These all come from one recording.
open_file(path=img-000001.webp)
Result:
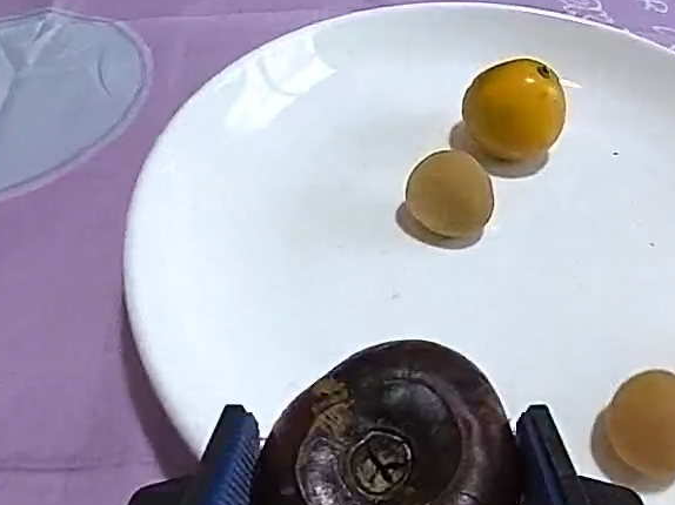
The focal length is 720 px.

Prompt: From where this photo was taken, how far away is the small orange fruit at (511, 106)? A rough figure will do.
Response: Approximately 25 centimetres.

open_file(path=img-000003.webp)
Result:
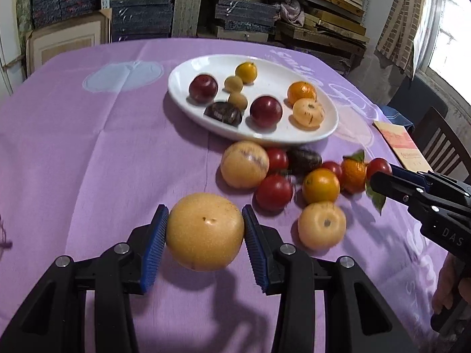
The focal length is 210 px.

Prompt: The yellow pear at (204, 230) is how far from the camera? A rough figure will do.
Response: Approximately 9 centimetres.

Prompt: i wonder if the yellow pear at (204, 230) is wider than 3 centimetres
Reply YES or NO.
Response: YES.

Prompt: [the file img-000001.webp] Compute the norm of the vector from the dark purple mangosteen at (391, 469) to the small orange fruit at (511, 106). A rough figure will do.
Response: Approximately 17 centimetres.

